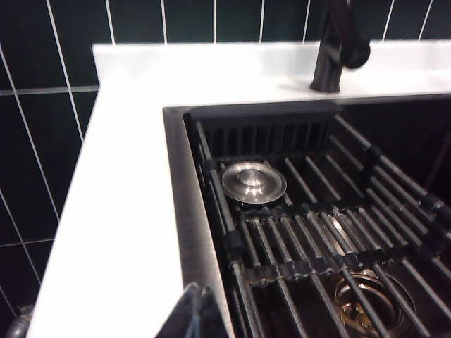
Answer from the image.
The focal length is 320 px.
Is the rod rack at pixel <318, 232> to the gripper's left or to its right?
Pretty sure it's right.

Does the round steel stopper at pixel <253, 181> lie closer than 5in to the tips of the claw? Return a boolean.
False

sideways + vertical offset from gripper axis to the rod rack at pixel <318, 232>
Go 10.0cm to the right and 14.5cm down.

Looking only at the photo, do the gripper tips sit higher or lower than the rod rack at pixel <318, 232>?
The gripper tips are lower in the photo.

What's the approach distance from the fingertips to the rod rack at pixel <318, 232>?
About 20.2cm along the axis.

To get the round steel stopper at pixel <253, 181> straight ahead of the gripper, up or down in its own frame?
Move the gripper down.

